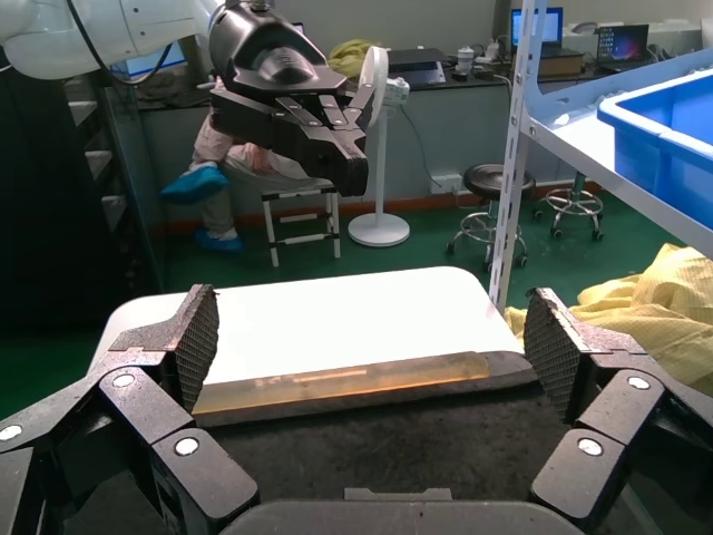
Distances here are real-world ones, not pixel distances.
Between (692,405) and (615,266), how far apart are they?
8.510 feet

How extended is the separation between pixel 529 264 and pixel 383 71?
1150 mm

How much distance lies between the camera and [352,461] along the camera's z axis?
1.579 feet

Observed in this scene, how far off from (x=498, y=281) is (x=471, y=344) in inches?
6.17

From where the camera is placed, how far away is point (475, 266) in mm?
2360

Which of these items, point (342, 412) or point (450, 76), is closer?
point (342, 412)

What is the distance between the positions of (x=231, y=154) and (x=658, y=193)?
6.250ft

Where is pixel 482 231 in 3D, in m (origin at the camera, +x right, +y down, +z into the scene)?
(0.669, -0.191, 2.599)

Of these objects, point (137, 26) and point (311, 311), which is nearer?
point (137, 26)

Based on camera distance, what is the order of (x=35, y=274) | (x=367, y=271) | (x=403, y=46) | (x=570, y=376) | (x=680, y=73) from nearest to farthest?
(x=570, y=376), (x=680, y=73), (x=35, y=274), (x=367, y=271), (x=403, y=46)

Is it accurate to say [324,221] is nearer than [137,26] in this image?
No

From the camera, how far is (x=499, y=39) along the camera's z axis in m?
2.92

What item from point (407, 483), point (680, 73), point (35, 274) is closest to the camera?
point (407, 483)

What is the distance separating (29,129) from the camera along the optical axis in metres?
1.50

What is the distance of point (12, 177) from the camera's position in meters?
1.56

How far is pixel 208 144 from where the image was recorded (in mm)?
2025

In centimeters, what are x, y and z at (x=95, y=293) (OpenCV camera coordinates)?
(-101.4, 10.2, 185.3)

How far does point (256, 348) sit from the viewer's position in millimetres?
638

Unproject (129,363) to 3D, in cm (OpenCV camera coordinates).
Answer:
(-5.0, 2.1, 10.5)

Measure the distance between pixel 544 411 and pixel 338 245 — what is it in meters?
1.93

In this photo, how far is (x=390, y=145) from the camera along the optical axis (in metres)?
2.57

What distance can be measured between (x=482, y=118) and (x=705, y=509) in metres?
2.69

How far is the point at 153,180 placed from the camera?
2235mm
